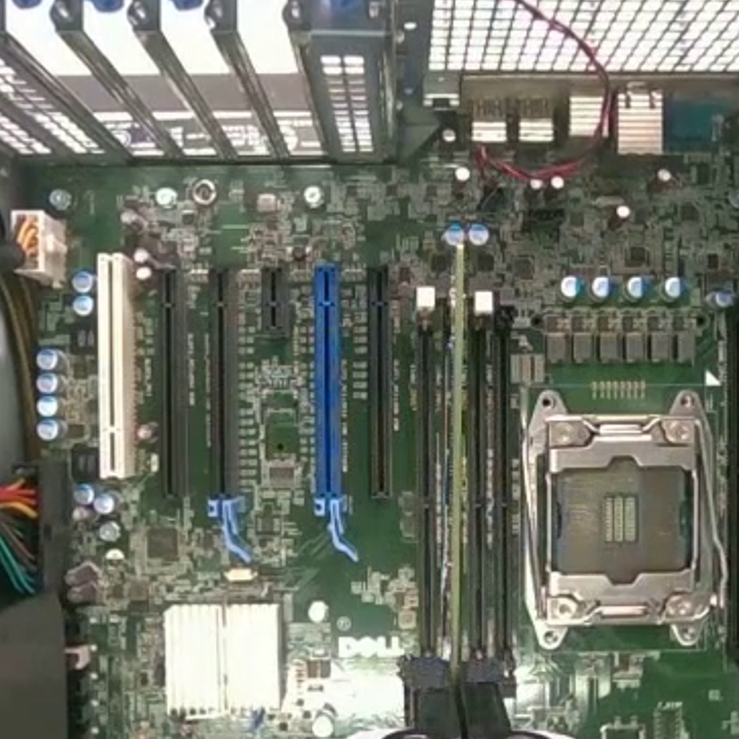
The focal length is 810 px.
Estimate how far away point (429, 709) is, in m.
0.129
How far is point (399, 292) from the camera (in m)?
0.321
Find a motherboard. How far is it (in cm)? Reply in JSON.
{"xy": [382, 419], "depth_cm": 32.0}
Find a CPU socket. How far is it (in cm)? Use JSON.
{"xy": [621, 537], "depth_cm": 32.2}
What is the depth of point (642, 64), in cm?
27.8
